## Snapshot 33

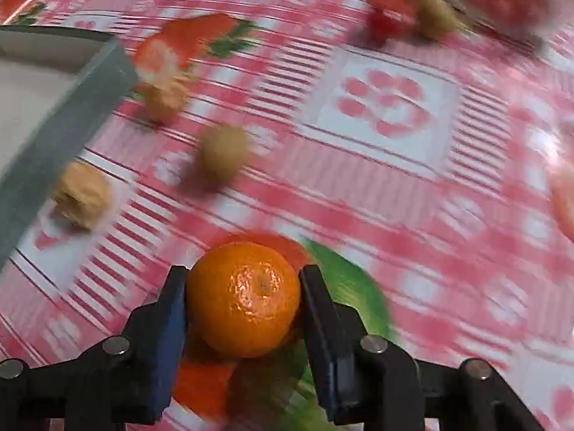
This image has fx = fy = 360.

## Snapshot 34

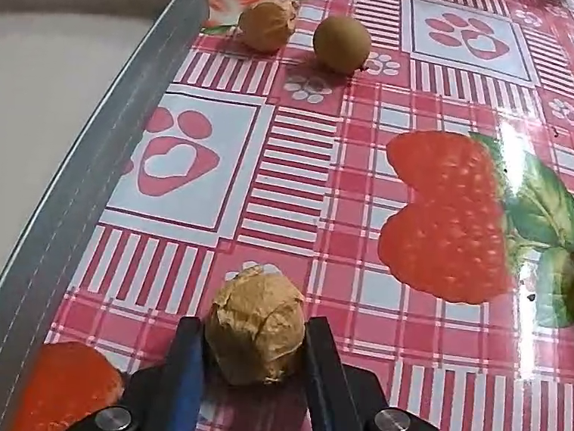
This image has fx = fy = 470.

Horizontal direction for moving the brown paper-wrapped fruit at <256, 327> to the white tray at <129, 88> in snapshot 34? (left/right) left
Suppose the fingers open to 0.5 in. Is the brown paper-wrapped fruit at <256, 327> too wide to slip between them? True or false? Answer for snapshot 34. True.
